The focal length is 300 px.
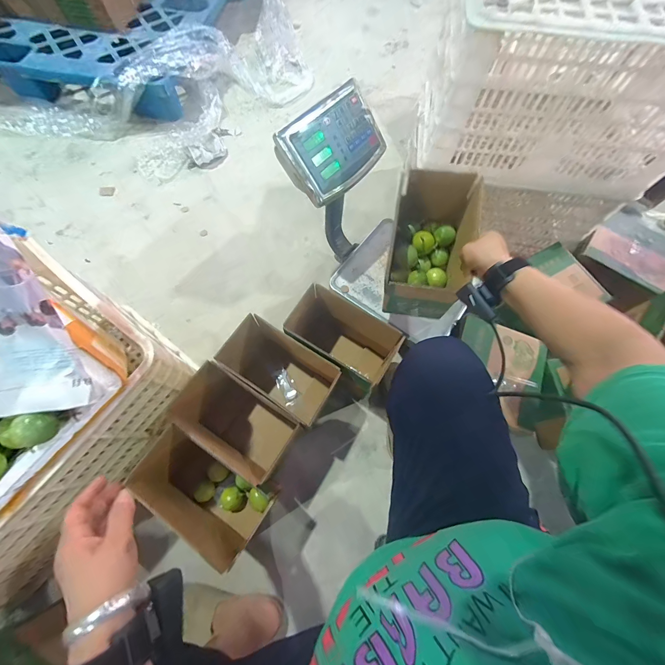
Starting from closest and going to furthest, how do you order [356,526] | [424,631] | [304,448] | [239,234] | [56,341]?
[424,631] → [56,341] → [356,526] → [304,448] → [239,234]

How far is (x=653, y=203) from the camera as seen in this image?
98.7cm

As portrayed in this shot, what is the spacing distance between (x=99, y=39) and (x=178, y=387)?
1.319 meters

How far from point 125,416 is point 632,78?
1021 mm

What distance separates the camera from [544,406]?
2.158 feet

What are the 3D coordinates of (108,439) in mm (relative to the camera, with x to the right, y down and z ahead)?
(-391, 187, 521)

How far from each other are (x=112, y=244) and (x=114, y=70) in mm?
581

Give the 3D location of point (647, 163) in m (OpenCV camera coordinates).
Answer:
(0.653, -0.349, 0.619)

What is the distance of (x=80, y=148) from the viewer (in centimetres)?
103.6

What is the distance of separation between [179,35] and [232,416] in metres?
1.306

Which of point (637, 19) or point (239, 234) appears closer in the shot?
point (637, 19)

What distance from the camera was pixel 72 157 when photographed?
103.0 cm

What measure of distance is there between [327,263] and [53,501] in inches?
30.91

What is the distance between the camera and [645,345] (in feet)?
0.991

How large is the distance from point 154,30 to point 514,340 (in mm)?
1547

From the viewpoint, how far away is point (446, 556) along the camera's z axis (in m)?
0.255

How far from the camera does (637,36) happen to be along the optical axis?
1.425 feet

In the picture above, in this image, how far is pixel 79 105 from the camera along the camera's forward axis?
3.408 feet

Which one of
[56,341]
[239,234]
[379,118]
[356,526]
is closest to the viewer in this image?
[56,341]

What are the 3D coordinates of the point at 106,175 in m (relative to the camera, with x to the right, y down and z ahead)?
(-0.763, -0.532, 1.009)

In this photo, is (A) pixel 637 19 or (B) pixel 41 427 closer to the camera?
(B) pixel 41 427

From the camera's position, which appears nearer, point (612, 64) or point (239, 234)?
point (612, 64)

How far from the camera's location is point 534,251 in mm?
895
